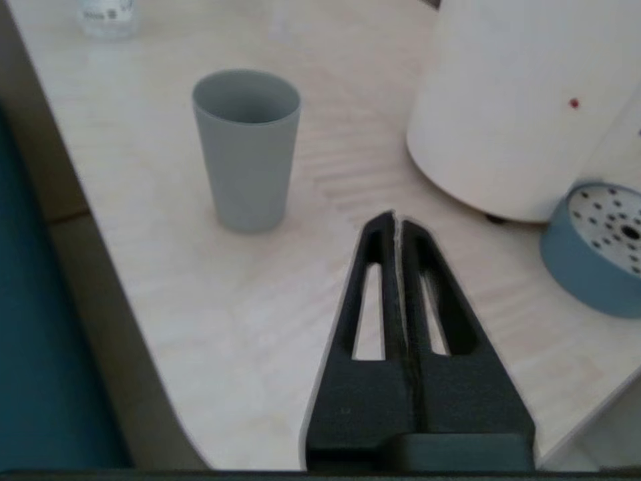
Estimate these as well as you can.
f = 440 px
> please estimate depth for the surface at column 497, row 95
340 mm.
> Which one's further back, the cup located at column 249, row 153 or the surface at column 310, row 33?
The surface at column 310, row 33.
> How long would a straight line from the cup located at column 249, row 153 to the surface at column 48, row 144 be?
1075 mm.
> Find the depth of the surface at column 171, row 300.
324 mm.
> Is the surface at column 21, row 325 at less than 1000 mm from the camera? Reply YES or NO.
YES.
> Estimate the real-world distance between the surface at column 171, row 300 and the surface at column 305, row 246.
114 mm.
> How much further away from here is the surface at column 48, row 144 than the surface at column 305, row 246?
788 mm.
